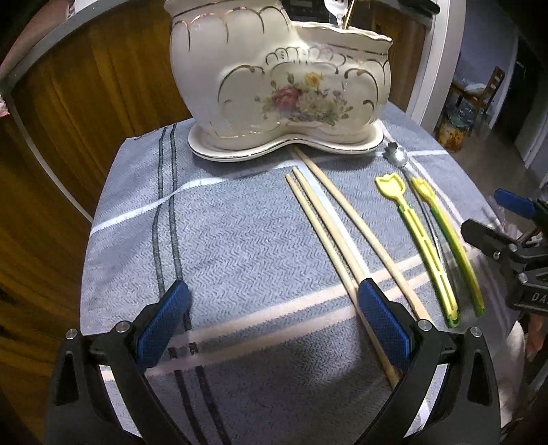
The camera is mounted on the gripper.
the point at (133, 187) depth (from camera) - 17.4 centimeters
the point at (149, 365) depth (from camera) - 5.9 centimeters
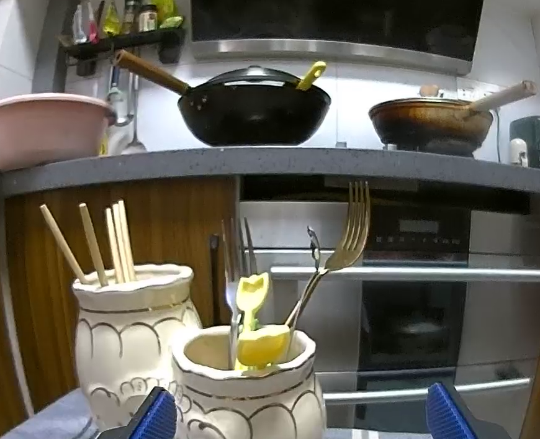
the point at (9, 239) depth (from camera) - 62.1 centimeters
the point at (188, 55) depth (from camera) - 117.3 centimeters
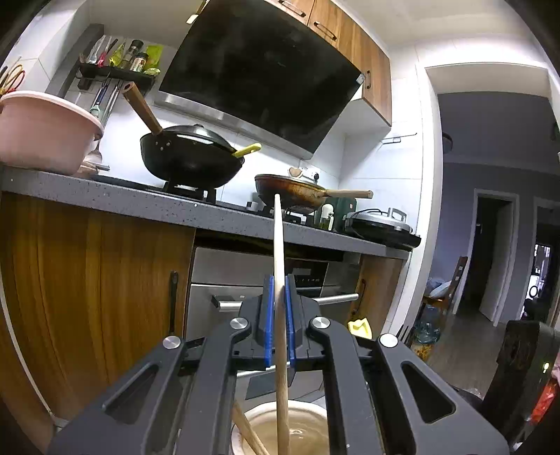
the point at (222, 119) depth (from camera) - 88.3 centimeters
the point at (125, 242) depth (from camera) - 31.5 centimeters
